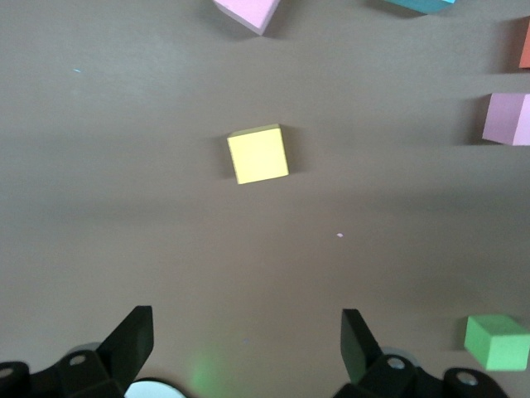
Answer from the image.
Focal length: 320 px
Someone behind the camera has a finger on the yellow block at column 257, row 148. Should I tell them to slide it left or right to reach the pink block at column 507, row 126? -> right
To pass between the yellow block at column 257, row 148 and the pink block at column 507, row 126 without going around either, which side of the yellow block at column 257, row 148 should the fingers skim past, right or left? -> right
